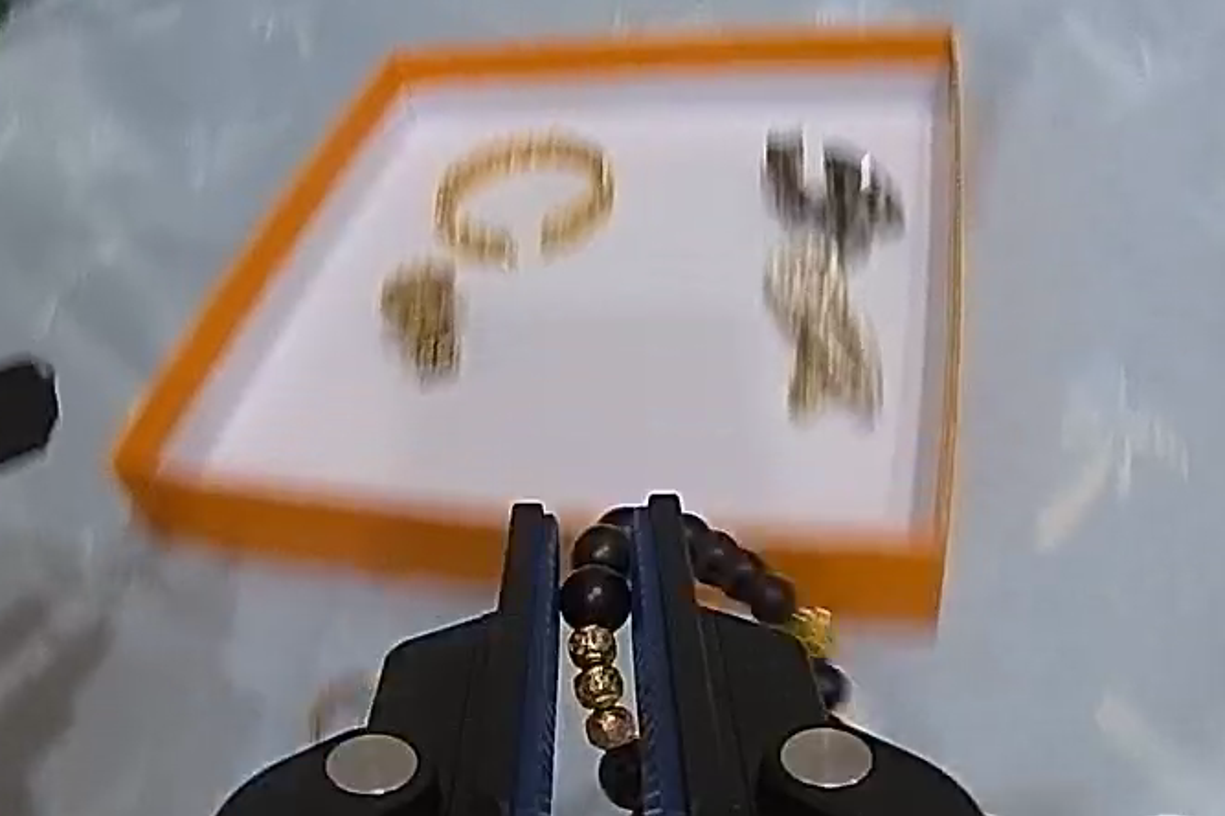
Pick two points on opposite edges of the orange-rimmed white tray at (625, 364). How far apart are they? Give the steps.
Real size: about 21.4 cm
Edges: (214, 290), (958, 324)
Apparent size = sqrt((958 - 214)^2 + (324 - 290)^2) = 745 px
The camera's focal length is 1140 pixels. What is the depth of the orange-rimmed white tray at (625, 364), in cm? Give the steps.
Distance from the camera = focal length * real size / apparent size = 1140 * 21.4 / 745 = 32.7 cm
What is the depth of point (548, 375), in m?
0.314
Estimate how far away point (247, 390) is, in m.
0.330
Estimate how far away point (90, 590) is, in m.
0.280
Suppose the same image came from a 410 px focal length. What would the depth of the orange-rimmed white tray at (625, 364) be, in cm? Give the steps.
Distance from the camera = focal length * real size / apparent size = 410 * 21.4 / 745 = 11.8 cm
